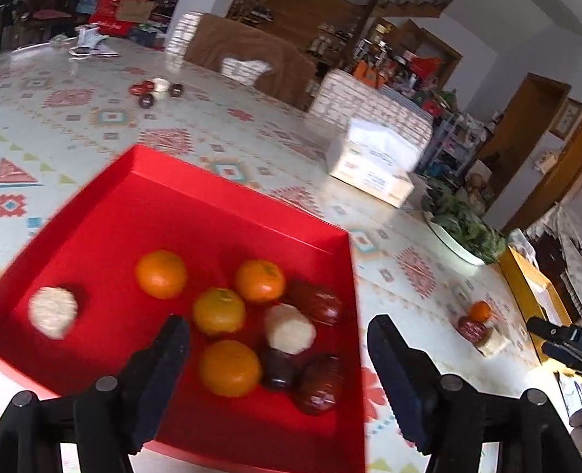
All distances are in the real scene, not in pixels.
[INFO] the point at (21, 215) to the point at (194, 177) straight line: 17 cm.
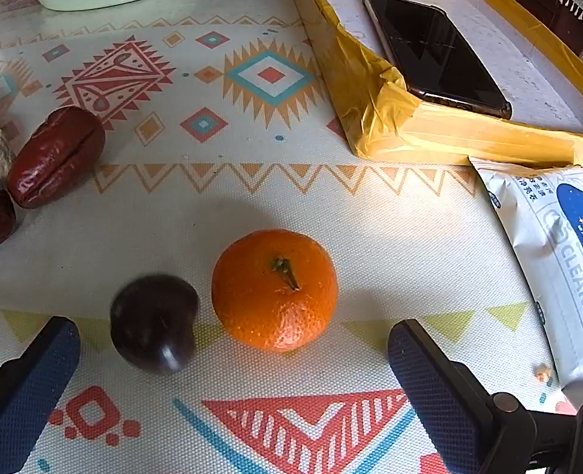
[INFO] the point at (29, 188) to the point at (270, 16) straight line: 21 cm.
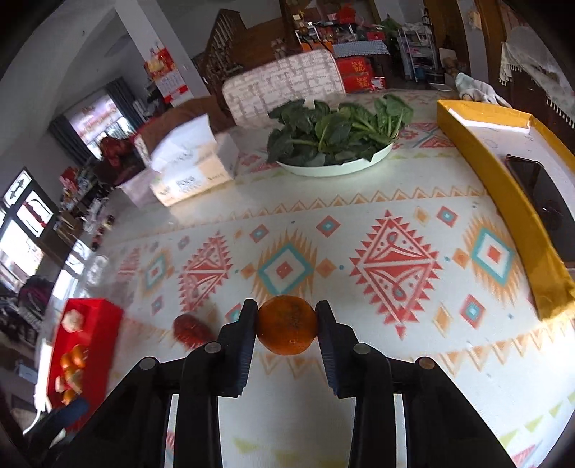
[INFO] the point at (331, 160) to the point at (466, 253) straight line: 16 cm.
